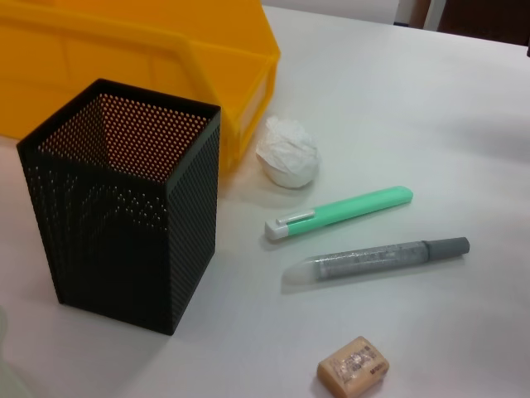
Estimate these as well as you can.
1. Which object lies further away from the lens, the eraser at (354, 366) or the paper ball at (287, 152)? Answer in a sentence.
In this photo, of the eraser at (354, 366) and the paper ball at (287, 152), the more distant one is the paper ball.
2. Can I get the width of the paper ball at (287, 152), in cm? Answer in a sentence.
Measured across, the paper ball at (287, 152) comes to 4.9 centimetres.
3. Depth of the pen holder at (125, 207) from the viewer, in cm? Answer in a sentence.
The pen holder at (125, 207) has a depth from the camera of 23.2 centimetres.
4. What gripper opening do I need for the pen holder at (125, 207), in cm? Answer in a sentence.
Measured across, the pen holder at (125, 207) comes to 11.3 centimetres.
